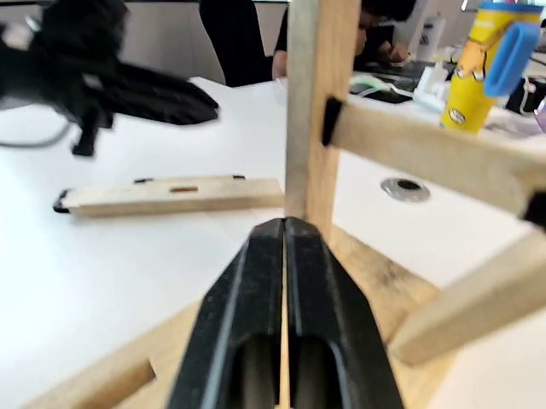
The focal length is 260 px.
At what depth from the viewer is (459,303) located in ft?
0.380

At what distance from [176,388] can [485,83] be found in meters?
0.544

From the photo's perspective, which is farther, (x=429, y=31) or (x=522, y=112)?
(x=429, y=31)

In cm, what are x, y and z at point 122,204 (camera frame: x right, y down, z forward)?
(-16.0, -1.3, 27.1)

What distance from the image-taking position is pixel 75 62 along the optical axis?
0.570ft

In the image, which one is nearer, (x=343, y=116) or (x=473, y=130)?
(x=343, y=116)

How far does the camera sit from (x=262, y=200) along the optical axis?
28.3cm

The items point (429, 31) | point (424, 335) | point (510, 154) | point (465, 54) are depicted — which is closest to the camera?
point (510, 154)

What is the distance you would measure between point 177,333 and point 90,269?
0.414 feet

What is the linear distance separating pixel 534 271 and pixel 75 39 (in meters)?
0.274

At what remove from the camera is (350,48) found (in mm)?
137

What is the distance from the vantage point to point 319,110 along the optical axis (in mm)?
138

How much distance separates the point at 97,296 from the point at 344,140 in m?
0.216

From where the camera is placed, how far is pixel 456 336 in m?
0.121

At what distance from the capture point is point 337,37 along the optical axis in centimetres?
12.7

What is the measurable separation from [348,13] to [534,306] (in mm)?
151

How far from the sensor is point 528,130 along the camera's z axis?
0.493 metres

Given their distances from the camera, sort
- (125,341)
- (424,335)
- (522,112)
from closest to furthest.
(424,335)
(125,341)
(522,112)

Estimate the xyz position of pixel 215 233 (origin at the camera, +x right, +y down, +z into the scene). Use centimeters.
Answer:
(-6.0, 1.6, 25.7)

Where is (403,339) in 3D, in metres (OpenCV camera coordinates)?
(0.071, 0.068, 0.144)

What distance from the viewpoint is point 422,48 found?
1125mm

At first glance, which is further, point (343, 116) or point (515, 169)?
point (343, 116)
